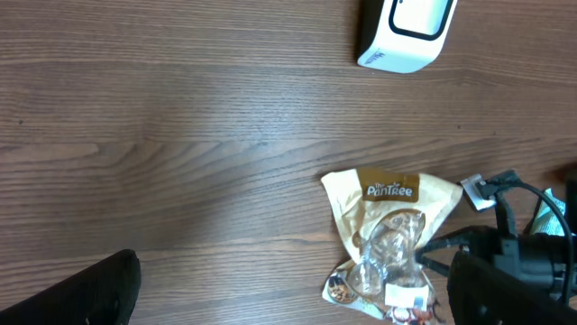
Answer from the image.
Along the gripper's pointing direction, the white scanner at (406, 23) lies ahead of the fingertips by 29.0 centimetres.
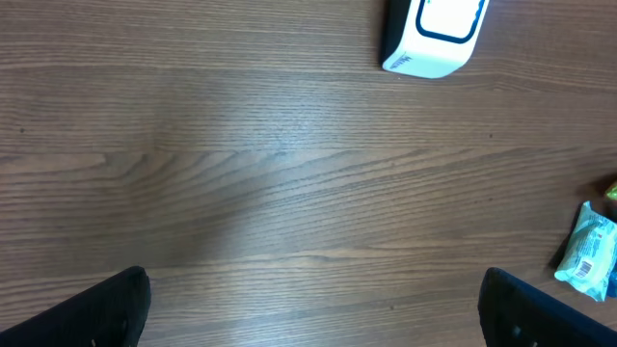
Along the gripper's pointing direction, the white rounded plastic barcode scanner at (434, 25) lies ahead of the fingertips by 29.0 centimetres.
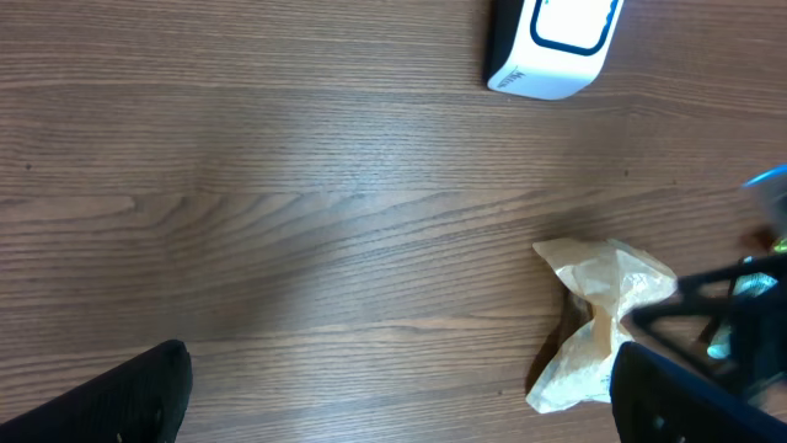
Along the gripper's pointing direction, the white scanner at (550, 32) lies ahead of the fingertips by 28.9 centimetres.
